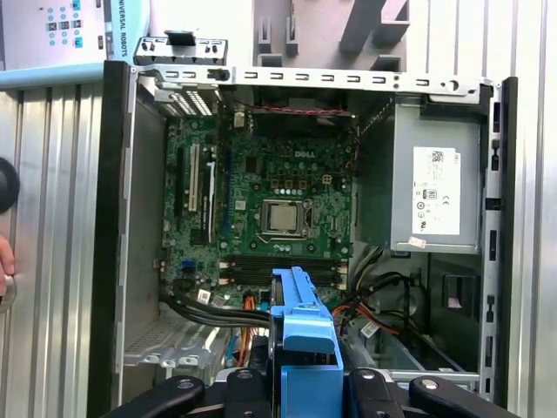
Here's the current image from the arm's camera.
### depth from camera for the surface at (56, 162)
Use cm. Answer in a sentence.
The distance from the camera to the surface at (56, 162) is 46.9 cm.

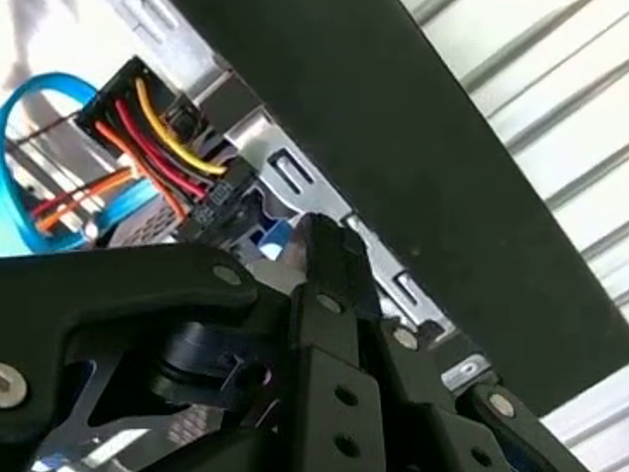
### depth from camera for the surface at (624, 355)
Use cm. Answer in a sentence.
The distance from the camera to the surface at (624, 355) is 19.0 cm.

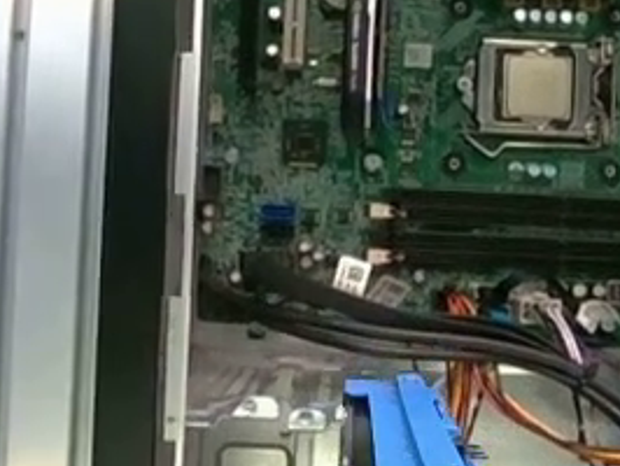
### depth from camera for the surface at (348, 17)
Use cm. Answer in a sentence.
The distance from the camera to the surface at (348, 17) is 36.8 cm.

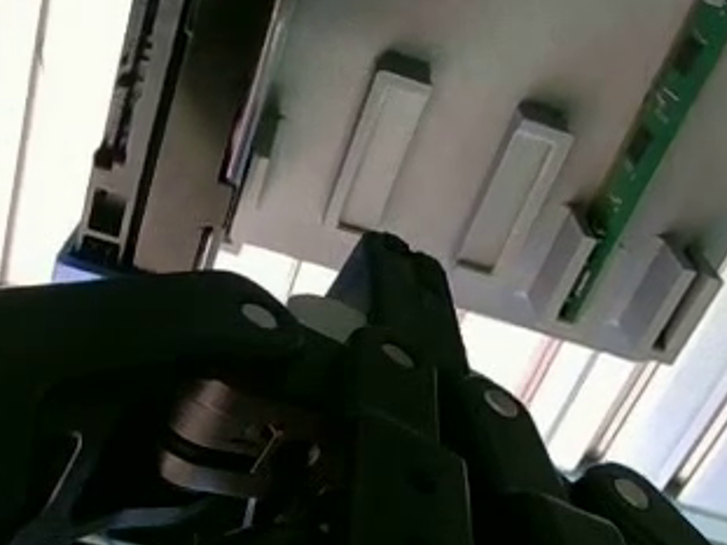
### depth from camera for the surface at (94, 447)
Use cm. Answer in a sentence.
The distance from the camera to the surface at (94, 447) is 9.6 cm.

